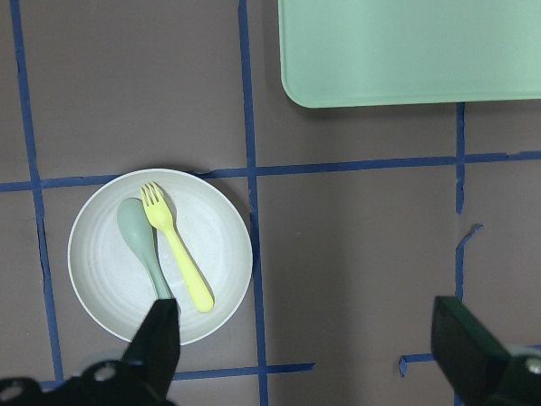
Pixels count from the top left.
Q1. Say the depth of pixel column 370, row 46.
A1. 46.1 cm

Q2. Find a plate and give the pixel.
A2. column 220, row 253

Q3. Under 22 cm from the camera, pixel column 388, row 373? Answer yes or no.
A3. No

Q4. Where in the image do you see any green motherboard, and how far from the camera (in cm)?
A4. The camera can't see the green motherboard from here.

